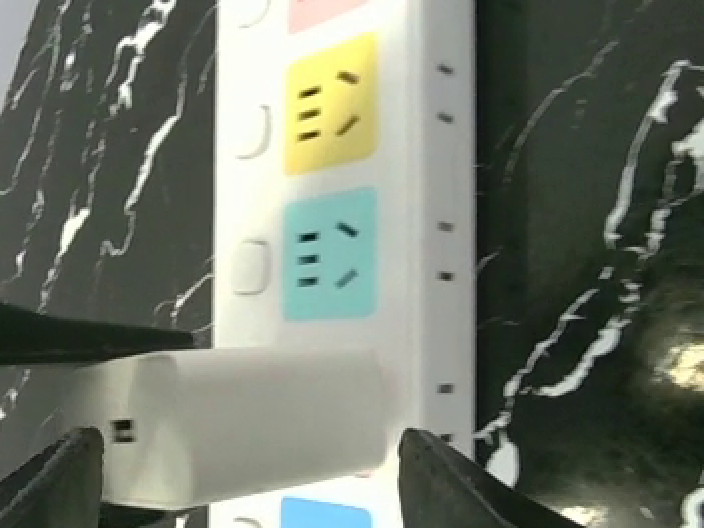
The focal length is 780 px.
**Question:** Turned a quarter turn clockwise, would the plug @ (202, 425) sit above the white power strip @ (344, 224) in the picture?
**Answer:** Yes

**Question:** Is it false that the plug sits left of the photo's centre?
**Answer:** No

